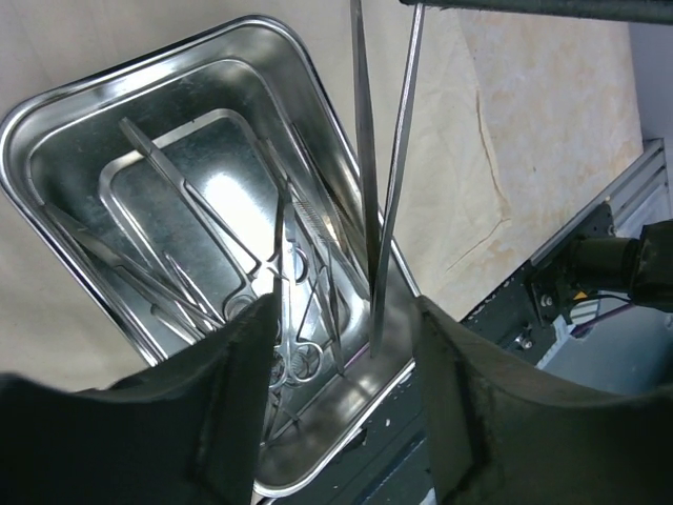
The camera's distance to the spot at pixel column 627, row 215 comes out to 0.584 m.
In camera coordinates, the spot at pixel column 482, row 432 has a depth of 0.073 m.
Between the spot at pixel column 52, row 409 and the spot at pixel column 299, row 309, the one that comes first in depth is the spot at pixel column 52, row 409.
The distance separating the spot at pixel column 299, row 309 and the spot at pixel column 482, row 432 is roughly 0.217 m.
